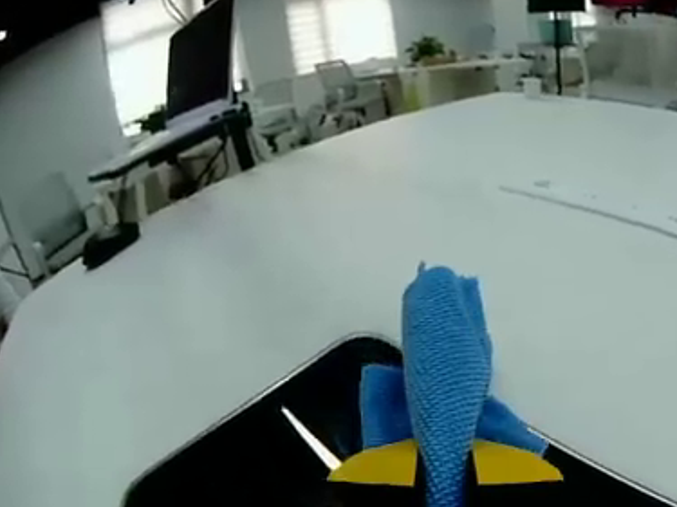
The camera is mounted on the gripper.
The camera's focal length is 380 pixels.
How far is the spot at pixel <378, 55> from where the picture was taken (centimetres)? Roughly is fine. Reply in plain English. The spot at pixel <378, 55> sits 491cm from the camera.
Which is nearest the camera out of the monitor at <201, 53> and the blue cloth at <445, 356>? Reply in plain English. Comparing the monitor at <201, 53> and the blue cloth at <445, 356>, the smaller distance from the camera belongs to the blue cloth.
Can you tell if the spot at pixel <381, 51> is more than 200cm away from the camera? yes
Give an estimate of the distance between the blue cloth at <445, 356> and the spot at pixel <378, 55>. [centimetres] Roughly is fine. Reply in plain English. The vector from the blue cloth at <445, 356> to the spot at pixel <378, 55> has a length of 560cm.
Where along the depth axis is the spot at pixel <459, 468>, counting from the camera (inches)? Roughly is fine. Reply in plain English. From the lens, the spot at pixel <459, 468> is about 3in away.
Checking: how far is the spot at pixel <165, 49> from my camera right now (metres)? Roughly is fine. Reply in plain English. The estimated depth of the spot at pixel <165, 49> from the camera is 3.76m.
